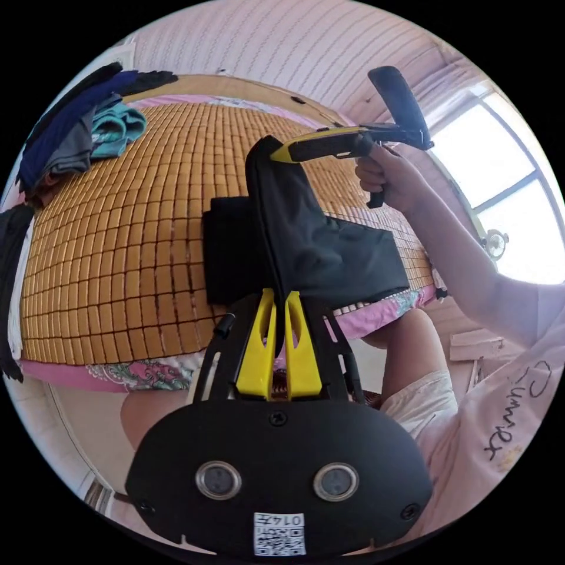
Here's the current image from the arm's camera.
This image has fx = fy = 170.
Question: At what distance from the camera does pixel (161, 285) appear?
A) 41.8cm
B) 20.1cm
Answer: B) 20.1cm

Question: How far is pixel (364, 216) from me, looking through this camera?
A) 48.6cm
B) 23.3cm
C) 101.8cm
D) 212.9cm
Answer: A) 48.6cm

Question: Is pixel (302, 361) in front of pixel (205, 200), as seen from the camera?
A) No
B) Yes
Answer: B) Yes

